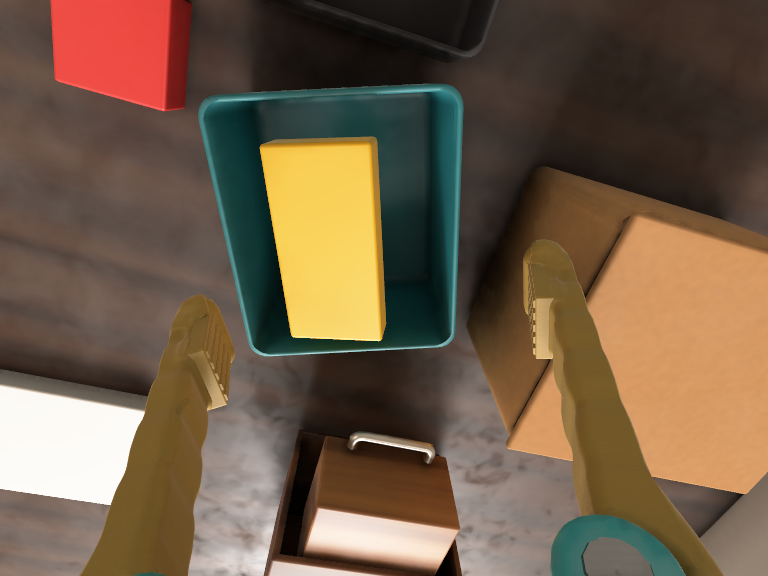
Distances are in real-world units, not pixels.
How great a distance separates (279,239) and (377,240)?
4.7cm

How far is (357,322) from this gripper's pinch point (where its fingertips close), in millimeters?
40

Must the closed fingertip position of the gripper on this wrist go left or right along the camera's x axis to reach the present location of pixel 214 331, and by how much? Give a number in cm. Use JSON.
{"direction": "left", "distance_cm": 6.1}

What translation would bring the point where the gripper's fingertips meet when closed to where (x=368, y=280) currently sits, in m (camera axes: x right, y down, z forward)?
(-0.003, -0.009, 0.025)

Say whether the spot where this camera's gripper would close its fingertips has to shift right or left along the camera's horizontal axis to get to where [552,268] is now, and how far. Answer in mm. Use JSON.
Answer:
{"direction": "right", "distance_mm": 66}

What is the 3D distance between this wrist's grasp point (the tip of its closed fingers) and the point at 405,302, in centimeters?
11.7

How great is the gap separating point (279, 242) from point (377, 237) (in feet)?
0.16

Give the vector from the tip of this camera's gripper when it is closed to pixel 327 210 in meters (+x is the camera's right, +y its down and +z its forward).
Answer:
(-0.021, -0.041, 0.013)

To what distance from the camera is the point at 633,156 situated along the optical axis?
11.34 inches

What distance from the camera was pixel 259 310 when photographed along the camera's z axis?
255mm

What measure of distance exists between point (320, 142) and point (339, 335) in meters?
0.10

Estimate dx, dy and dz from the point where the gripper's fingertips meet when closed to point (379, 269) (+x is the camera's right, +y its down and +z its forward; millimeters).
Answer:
(3, -15, 26)

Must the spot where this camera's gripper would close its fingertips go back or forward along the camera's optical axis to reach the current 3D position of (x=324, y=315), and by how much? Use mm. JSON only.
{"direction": "forward", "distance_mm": 38}

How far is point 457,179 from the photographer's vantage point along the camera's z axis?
0.20 m

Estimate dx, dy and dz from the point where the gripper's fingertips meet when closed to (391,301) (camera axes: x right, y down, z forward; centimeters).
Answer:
(1.0, 0.4, 11.7)

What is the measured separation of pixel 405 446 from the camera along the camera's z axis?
0.31 meters

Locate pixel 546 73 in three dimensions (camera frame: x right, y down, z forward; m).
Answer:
(0.103, -0.136, 0.264)

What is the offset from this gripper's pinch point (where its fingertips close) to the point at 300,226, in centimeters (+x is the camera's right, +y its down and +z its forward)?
(-3.4, -3.4, 1.8)

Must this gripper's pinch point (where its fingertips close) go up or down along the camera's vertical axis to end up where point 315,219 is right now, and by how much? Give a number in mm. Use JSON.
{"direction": "up", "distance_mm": 37}

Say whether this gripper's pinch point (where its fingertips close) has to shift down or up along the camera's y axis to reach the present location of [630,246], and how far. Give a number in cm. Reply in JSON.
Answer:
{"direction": "up", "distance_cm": 2.3}
